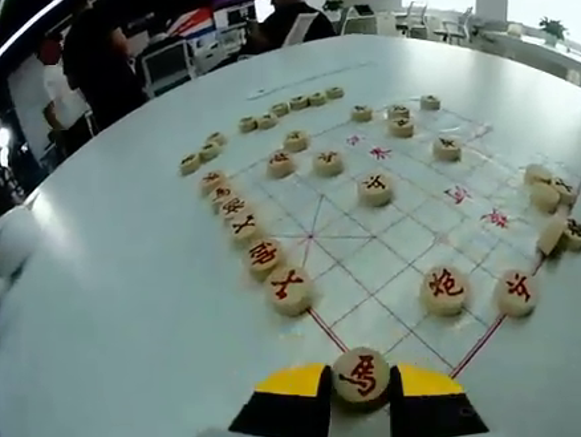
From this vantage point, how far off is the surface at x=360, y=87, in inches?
15.8 inches

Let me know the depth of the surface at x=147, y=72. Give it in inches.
81.0 inches

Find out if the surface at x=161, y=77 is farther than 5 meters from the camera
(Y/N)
N

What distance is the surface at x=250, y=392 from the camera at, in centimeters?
12.1 centimeters

